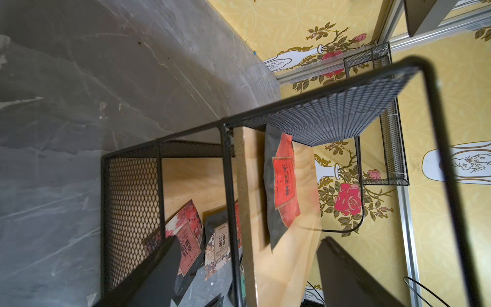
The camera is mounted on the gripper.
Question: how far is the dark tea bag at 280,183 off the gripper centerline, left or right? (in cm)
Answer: 3 centimetres to the right.

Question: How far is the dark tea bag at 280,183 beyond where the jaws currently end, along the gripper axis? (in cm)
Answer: About 5 centimetres.

